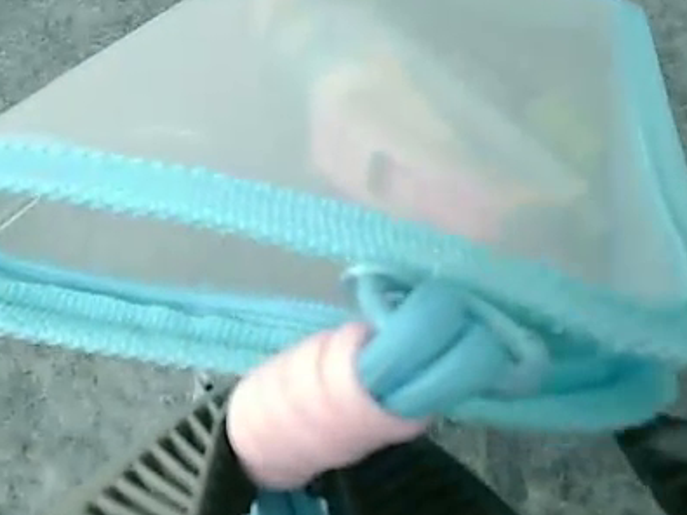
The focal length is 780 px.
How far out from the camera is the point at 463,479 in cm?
9.9

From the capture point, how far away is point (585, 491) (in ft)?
0.62

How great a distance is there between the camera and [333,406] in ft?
0.30

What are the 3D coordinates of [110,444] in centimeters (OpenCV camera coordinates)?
(-6.3, 5.1, 21.2)

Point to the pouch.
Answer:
(364,89)

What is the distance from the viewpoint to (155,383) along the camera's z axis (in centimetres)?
21.7

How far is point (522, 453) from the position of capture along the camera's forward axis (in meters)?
0.20

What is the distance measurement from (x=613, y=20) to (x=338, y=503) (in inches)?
7.25

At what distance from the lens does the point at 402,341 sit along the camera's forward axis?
90mm

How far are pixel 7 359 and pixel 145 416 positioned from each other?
0.05 meters

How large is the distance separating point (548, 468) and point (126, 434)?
0.11 m

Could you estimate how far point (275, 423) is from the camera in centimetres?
10.0

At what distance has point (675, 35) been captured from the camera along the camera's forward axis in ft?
0.75

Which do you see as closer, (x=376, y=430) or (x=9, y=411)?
(x=376, y=430)

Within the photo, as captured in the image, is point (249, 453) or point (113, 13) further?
point (113, 13)

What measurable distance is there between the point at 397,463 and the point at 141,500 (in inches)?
1.28

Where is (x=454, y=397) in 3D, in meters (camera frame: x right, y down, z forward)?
(0.013, 0.016, 0.090)
